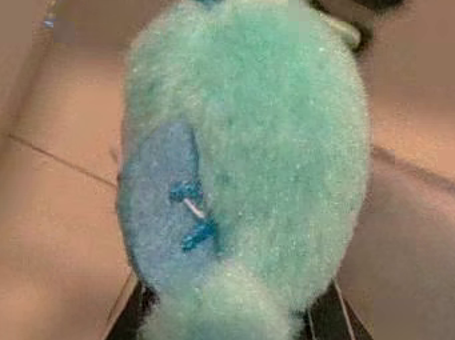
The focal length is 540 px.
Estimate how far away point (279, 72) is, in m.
0.073
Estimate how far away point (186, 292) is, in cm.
6.4
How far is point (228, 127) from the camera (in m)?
0.070
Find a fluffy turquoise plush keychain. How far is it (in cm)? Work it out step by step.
Pixel: (244, 175)
Edges: (119, 213), (351, 229)
Span in the image = √((351 - 119)² + (229 - 213)²) = 233 px
Real span ≈ 3.2 cm
Distance from the camera = focal length · real span / span in the image = 540 · 3.2 / 233 = 7.4 cm
